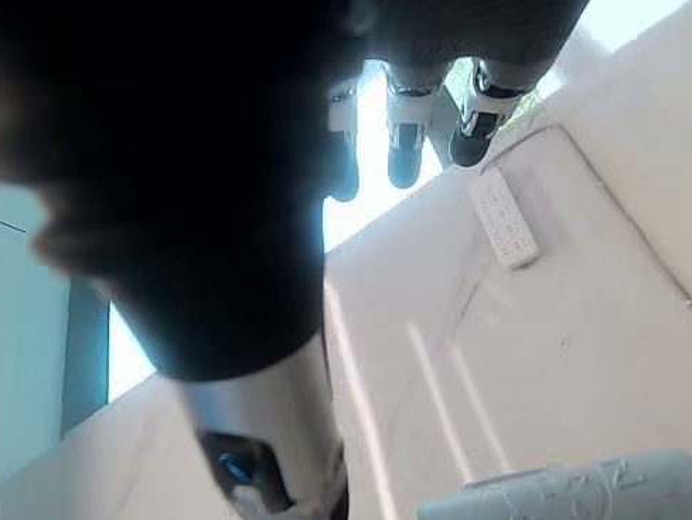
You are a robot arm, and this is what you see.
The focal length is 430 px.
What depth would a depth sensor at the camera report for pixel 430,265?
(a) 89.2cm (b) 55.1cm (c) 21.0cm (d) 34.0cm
(a)
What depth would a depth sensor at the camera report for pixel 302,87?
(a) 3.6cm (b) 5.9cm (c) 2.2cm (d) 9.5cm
(b)
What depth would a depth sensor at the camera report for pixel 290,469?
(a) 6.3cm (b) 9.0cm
(a)
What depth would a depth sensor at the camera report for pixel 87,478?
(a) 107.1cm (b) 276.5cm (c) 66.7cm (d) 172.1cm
(a)
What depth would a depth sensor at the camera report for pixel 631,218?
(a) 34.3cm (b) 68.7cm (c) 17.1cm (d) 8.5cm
(b)
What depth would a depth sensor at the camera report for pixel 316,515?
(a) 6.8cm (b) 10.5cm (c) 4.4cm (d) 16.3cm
(a)
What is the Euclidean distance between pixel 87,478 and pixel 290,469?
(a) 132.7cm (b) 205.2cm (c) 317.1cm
(a)
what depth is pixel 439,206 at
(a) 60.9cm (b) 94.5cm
(b)
